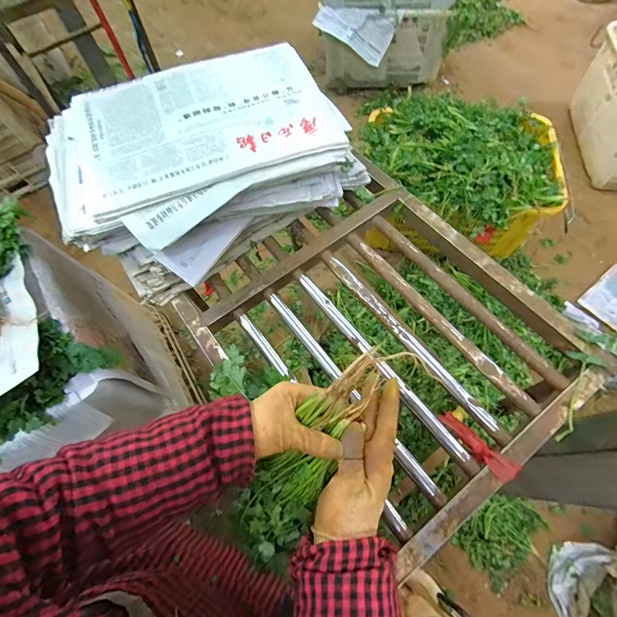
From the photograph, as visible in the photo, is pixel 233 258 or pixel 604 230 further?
pixel 604 230

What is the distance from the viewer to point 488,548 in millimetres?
1133

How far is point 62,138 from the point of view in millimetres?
576

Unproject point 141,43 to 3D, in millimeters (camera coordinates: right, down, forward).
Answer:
(-634, -1005, 1321)

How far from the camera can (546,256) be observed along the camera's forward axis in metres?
1.589

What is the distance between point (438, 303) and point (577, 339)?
907mm

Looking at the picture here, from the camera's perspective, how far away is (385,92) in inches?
83.48

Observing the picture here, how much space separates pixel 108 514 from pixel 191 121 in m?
0.547

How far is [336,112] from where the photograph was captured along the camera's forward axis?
1.881 ft

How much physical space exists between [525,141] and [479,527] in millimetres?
1357

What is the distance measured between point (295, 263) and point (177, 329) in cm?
107.5

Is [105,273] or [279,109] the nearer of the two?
[279,109]

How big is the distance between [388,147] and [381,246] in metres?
0.427

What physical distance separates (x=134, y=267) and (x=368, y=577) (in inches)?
19.77

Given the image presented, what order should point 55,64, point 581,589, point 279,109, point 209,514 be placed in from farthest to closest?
point 55,64 → point 581,589 → point 209,514 → point 279,109

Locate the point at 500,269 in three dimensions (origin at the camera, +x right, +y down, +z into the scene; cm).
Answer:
(31.0, -6.3, 55.9)

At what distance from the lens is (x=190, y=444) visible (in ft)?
1.085

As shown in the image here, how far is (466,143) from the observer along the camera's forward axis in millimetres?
1221

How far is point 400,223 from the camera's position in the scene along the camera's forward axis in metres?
1.391

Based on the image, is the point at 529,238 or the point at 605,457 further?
the point at 529,238

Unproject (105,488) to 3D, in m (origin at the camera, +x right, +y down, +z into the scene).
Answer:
(-0.175, 0.155, 0.299)

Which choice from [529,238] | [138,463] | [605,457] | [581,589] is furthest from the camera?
[529,238]

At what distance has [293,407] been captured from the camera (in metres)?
0.375
